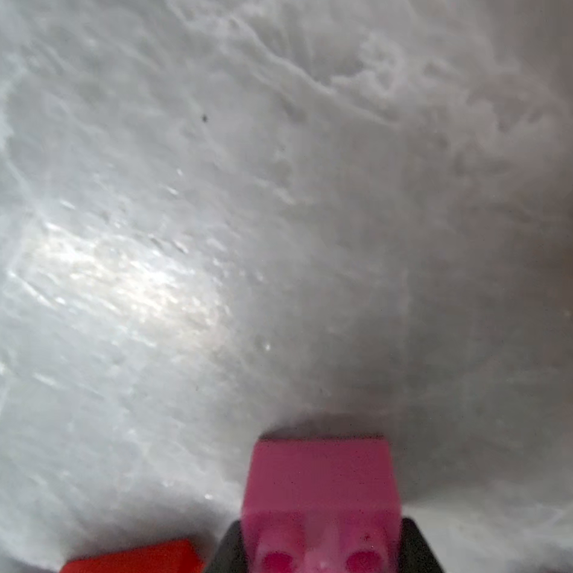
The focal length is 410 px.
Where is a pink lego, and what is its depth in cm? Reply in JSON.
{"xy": [321, 500], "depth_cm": 8.2}
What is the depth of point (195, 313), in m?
0.09
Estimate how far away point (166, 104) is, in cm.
7.0
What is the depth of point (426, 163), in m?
0.07
